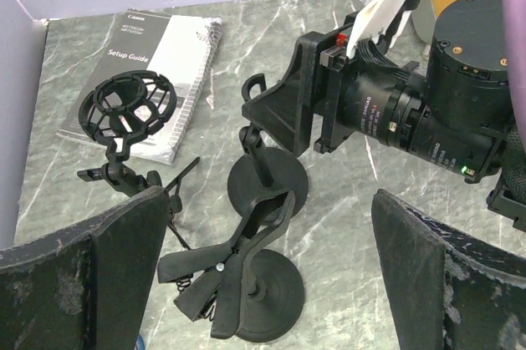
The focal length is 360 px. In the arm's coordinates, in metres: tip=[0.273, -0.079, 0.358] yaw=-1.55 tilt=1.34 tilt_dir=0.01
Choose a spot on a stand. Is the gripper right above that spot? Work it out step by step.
Stand: at (259, 301)
Where the gripper would land: (271, 283)
Offset right in the picture ~ -0.014 m
Offset up in the picture ~ -0.022 m
Picture right, in the arm's axes = (cos(yaw), sin(yaw)) = (cos(-1.55), sin(-1.55)) = (0.021, -1.000)
Picture up, in the arm's axes = (-sin(yaw), cos(yaw)) = (1.000, 0.021)
Move = offset right * picture right + offset up * picture up = -0.014 * (0.021, -1.000) + (-0.022) * (1.000, 0.021) = (-0.022, 0.014) m
New position = tip + move = (0.273, -0.079) + (-0.022, 0.014) = (0.251, -0.065) m
Distance to move = sqrt((-0.022)**2 + 0.014**2) = 0.026 m
Lined up (within 0.02 m)? 0.026 >= 0.02, so no
